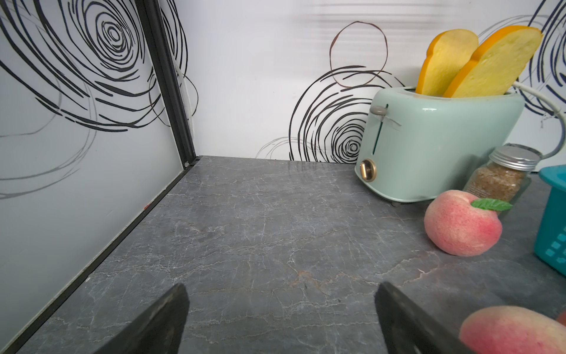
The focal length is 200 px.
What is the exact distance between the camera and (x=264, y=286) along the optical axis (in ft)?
0.76

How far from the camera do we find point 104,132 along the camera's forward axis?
1.071 ft

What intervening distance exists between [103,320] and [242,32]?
1.611 feet

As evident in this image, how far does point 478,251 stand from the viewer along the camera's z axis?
23.5 centimetres

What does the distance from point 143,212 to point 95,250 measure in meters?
0.10

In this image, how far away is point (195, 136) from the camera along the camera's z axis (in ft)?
1.75

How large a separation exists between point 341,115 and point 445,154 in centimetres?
23.8

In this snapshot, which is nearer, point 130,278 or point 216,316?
point 216,316

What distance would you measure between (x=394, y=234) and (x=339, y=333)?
0.16m

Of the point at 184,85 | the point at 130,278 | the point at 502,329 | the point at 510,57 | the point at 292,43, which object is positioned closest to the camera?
the point at 502,329

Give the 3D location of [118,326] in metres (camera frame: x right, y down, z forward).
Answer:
(-0.164, 0.139, 0.199)

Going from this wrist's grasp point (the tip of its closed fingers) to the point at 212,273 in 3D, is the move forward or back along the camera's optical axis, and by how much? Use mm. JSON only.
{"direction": "forward", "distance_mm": 151}

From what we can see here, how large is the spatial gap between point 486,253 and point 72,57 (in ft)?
2.05

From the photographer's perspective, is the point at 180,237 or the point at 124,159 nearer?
the point at 180,237

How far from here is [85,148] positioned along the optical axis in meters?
0.30

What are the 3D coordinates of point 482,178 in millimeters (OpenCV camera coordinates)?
(276, -1, 270)

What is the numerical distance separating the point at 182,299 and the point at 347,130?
485 mm

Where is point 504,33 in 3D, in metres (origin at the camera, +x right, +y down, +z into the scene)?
(0.272, -0.166, 0.241)

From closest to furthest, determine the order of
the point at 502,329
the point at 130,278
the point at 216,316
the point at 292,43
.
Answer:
the point at 502,329
the point at 216,316
the point at 130,278
the point at 292,43

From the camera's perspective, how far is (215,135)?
20.76 inches

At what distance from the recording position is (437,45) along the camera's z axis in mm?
309

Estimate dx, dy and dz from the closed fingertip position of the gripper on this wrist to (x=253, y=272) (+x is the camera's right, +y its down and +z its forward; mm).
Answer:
(-34, 59, 152)

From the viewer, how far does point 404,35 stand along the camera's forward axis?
0.40 m

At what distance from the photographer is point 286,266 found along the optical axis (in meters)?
0.25

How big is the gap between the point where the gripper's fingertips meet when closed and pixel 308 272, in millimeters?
166

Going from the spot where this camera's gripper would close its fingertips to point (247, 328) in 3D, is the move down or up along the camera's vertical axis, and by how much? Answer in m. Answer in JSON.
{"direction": "down", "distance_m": 0.089}

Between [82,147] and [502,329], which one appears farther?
[82,147]
